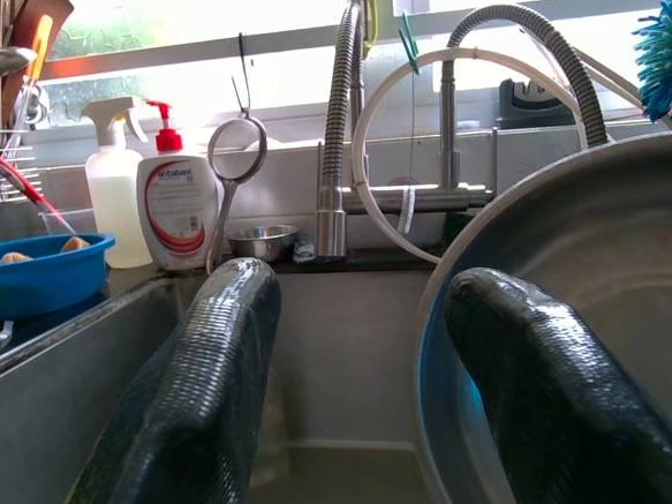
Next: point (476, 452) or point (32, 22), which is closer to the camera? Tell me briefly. Point (476, 452) is in front.
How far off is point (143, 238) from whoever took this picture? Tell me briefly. That's 56.3 centimetres.
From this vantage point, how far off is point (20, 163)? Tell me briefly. That's 58.7 centimetres.
